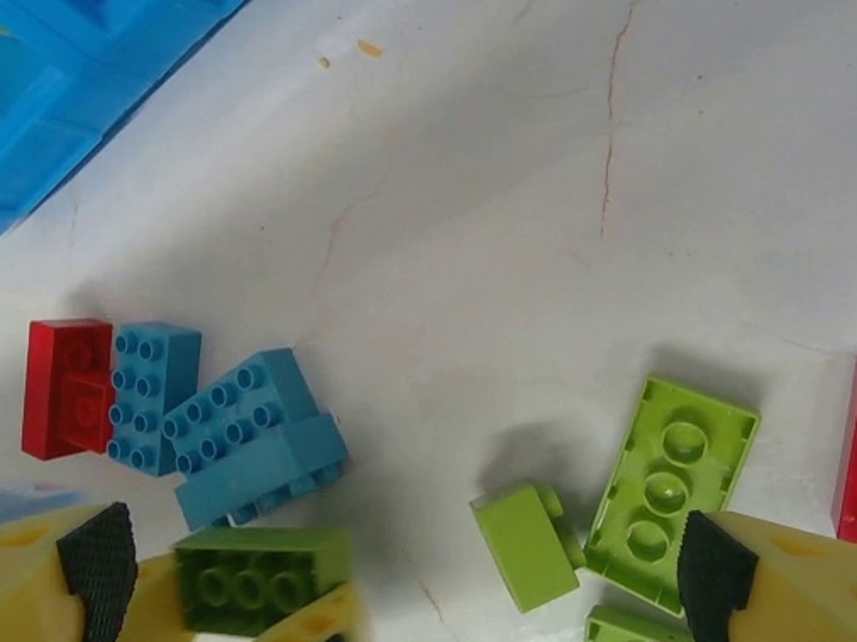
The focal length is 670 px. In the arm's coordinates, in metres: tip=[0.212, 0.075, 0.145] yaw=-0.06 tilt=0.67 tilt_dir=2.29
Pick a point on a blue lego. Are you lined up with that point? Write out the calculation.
Blue lego: pixel (154, 376)
Spot straight below the gripper: (612, 405)
Error right in the image ~ -0.187 m
Error up in the image ~ -0.001 m
Image right, in the arm's axes = (cos(yaw), sin(yaw)) = (cos(-0.06), sin(-0.06)) = (0.998, -0.060)
Image up, in the arm's axes = (-sin(yaw), cos(yaw)) = (0.060, 0.998)
Move = error right * image right + error up * image up = -0.187 * (0.998, -0.060) + (-0.001) * (0.060, 0.998) = (-0.187, 0.010) m
Target = tip + move = (0.212, 0.075) + (-0.187, 0.010) = (0.025, 0.085) m
Length of the move = sqrt((-0.187)**2 + 0.010**2) = 0.187 m
Lined up (within 0.02 m)? 0.187 >= 0.02, so no
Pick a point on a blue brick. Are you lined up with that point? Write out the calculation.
Blue brick: pixel (290, 461)
Spot straight below the gripper: (612, 405)
Error right in the image ~ -0.107 m
Error up in the image ~ -0.025 m
Image right, in the arm's axes = (cos(yaw), sin(yaw)) = (cos(-0.06), sin(-0.06)) = (0.998, -0.060)
Image up, in the arm's axes = (-sin(yaw), cos(yaw)) = (0.060, 0.998)
Move = error right * image right + error up * image up = -0.107 * (0.998, -0.060) + (-0.025) * (0.060, 0.998) = (-0.108, -0.019) m
Target = tip + move = (0.212, 0.075) + (-0.108, -0.019) = (0.104, 0.056) m
Length of the move = sqrt((-0.108)**2 + (-0.019)**2) = 0.110 m
Lined up (within 0.02 m)? 0.110 >= 0.02, so no
